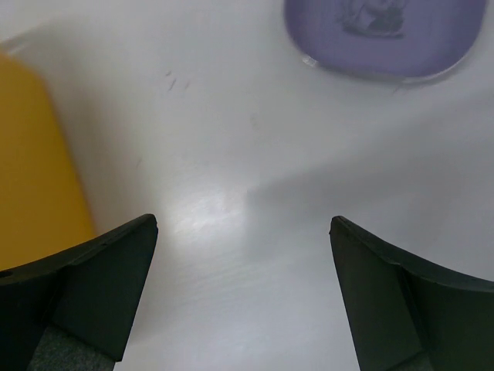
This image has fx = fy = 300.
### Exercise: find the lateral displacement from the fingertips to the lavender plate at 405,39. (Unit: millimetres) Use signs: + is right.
131

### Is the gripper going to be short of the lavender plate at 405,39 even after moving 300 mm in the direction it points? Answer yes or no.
no

